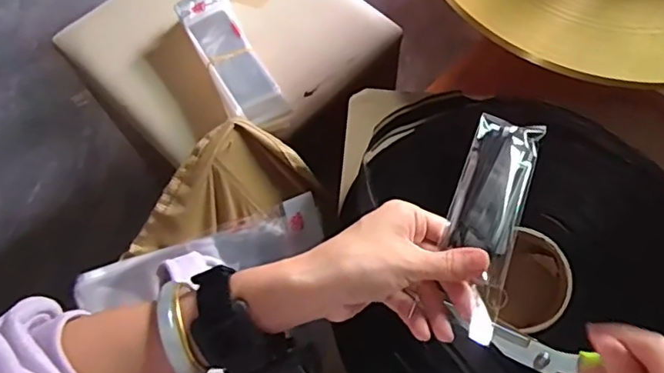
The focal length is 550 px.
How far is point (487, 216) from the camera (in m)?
0.373
